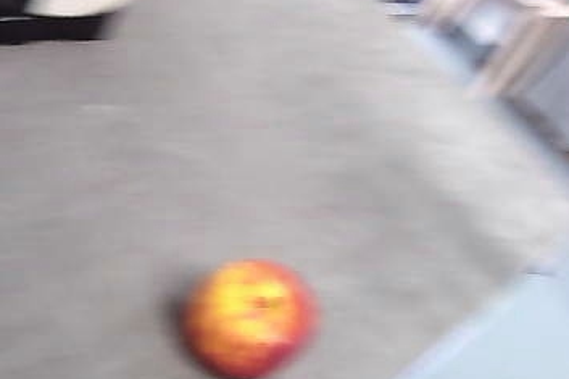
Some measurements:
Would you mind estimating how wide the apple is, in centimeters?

7.9 cm

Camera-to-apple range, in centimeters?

41.5 cm

